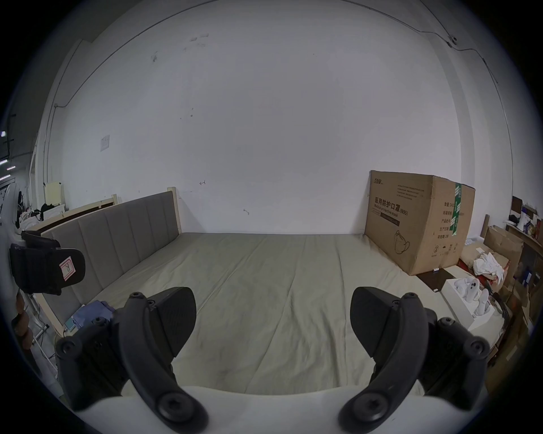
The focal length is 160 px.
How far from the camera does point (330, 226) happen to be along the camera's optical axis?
115.1cm

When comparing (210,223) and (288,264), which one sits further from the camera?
(210,223)

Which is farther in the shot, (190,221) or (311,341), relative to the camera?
(190,221)

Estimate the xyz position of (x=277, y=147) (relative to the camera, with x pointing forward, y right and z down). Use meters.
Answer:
(1.024, 0.042, -0.473)

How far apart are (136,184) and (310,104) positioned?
1.636m

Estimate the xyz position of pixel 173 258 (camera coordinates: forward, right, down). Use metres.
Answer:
(0.798, -0.562, 0.236)

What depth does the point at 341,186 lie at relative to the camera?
1068mm

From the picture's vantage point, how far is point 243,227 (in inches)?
47.01

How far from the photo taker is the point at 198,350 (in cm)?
31.3

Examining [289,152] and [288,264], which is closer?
[288,264]

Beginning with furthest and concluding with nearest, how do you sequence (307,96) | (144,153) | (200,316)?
(144,153) > (307,96) > (200,316)

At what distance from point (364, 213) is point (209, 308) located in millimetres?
1179

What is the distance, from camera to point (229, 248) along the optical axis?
3.083 feet

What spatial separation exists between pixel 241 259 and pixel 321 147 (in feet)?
2.898

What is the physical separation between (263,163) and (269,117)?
1.070 ft

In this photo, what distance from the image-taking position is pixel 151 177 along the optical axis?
3.705ft

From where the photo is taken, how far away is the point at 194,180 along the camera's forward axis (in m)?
1.117

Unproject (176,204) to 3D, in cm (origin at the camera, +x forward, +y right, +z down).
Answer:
(115.1, -76.5, -10.5)

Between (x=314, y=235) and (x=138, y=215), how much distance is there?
116.4cm

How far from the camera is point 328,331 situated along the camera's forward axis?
1.262 feet

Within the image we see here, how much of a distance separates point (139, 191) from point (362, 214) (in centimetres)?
195.8

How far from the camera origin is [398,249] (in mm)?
699

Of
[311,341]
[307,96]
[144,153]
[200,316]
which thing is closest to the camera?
[311,341]
